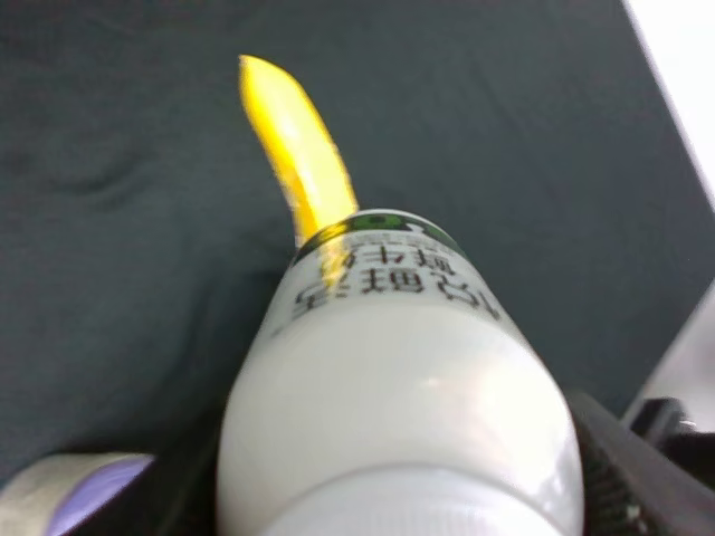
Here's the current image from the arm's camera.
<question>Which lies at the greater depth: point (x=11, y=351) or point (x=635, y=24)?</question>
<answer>point (x=635, y=24)</answer>
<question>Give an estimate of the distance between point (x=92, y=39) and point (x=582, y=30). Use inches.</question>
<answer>16.4 inches</answer>
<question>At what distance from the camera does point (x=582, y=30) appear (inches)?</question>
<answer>22.8 inches</answer>
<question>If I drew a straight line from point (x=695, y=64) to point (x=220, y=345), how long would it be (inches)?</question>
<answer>22.3 inches</answer>
